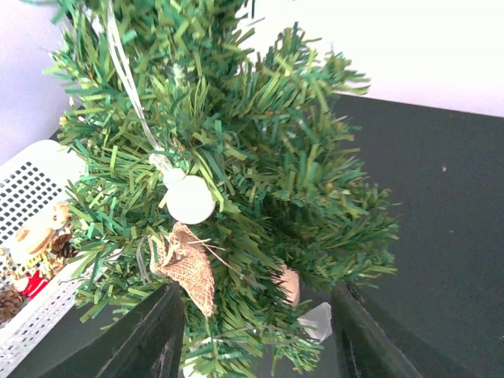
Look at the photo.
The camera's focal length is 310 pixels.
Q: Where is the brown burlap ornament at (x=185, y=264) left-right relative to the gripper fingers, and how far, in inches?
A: It comes to 1 inch left.
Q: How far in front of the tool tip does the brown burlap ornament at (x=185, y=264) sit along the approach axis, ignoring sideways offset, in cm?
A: 3 centimeters from the fingertips.
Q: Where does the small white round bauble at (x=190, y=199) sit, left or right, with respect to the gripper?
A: Left, judging by the image.
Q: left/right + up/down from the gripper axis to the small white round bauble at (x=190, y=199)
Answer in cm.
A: Go 2 centimeters to the left and 3 centimeters up.
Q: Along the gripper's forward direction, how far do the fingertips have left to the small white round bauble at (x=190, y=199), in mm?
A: About 12 millimeters, forward only.
